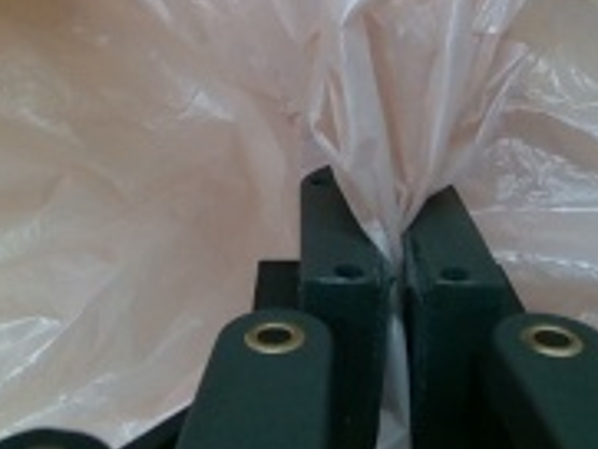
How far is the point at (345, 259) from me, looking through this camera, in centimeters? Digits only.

8.7

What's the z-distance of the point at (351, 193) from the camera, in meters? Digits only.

0.096

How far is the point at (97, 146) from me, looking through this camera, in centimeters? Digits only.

20.9

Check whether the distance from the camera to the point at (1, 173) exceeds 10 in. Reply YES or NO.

NO.

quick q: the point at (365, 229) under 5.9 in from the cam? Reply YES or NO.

YES.

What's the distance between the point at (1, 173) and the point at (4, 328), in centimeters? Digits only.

4.5

